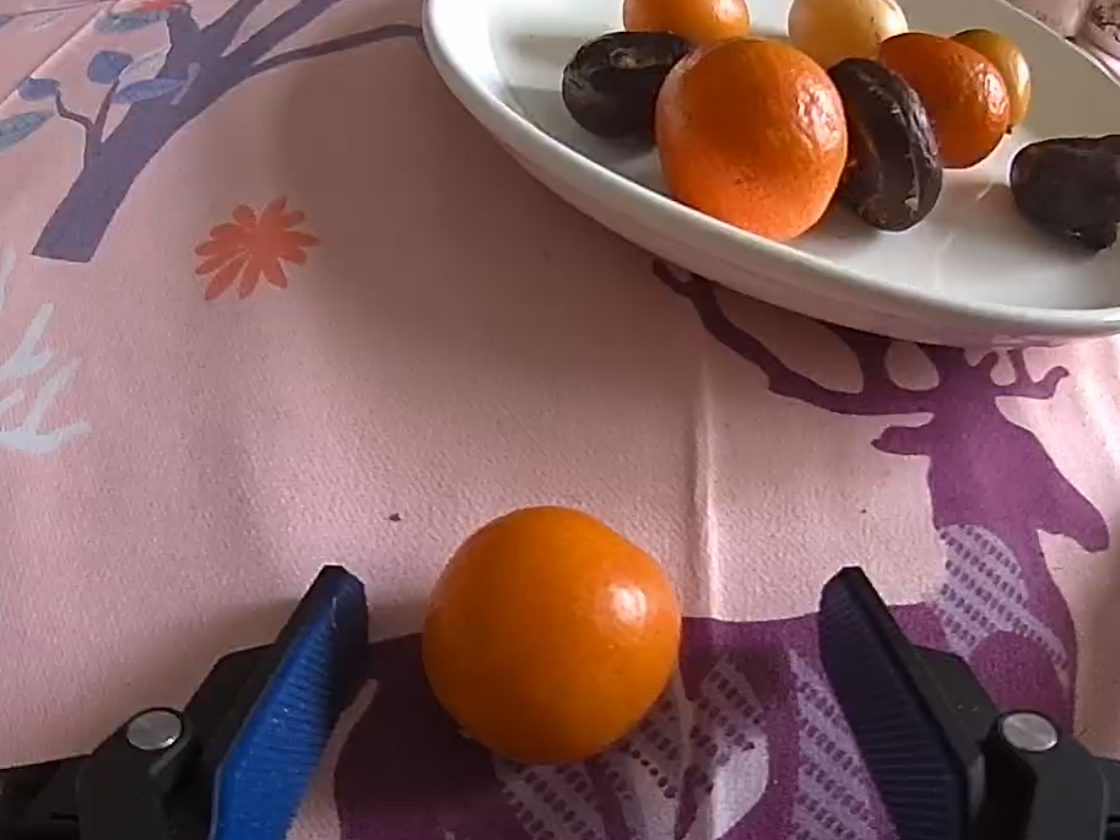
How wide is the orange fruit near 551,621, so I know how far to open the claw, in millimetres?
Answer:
Approx. 34mm
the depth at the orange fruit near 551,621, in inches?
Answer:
Approx. 3.6in
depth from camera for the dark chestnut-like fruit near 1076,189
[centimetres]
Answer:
Approx. 17.4cm
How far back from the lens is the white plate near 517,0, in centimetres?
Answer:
Approx. 22.5cm
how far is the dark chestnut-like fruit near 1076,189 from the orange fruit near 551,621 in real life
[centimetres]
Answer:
Approx. 18.3cm
